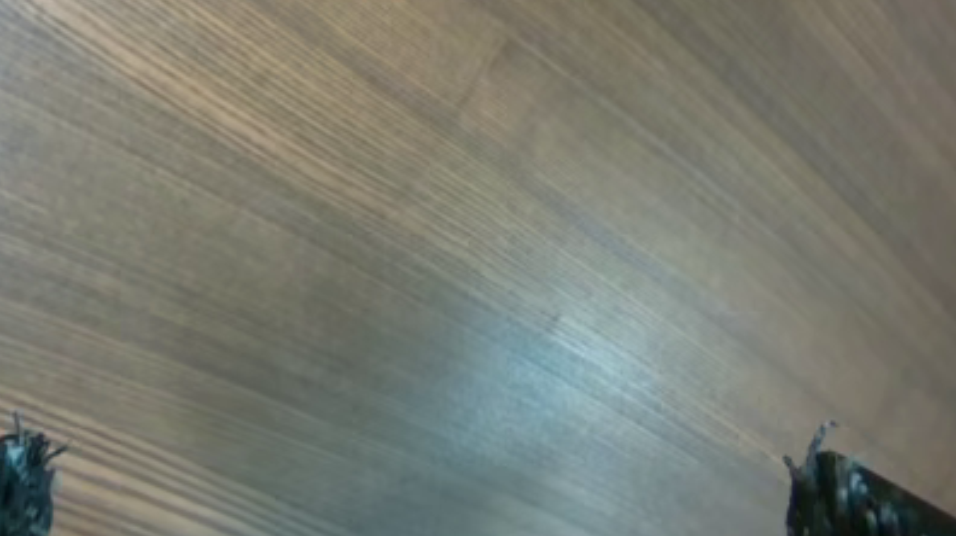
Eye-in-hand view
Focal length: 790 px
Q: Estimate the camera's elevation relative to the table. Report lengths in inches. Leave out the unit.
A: 11.9
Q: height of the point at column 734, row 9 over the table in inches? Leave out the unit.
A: 0.0
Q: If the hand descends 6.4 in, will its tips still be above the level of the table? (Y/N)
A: Y
